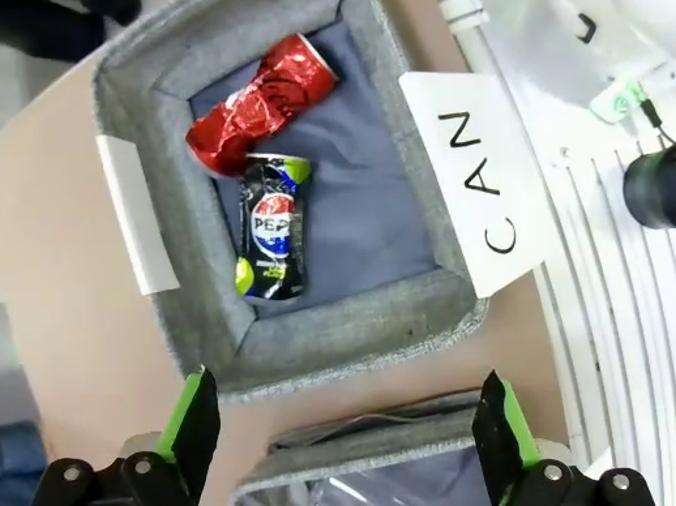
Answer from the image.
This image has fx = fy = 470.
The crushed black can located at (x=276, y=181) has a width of 1.8 inches.
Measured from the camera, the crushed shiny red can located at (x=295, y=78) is 13.1 inches away.
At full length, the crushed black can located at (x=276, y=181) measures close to 4.3 inches.
